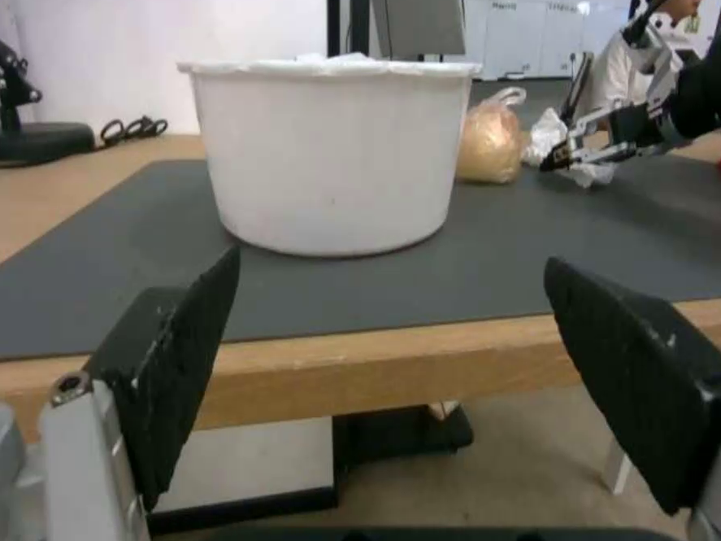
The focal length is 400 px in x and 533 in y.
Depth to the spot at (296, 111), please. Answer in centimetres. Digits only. 23.3
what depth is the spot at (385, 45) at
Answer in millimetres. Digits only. 1998
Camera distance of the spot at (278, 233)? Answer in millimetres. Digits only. 270
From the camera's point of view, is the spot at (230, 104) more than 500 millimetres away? No.
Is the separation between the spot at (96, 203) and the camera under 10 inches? No.
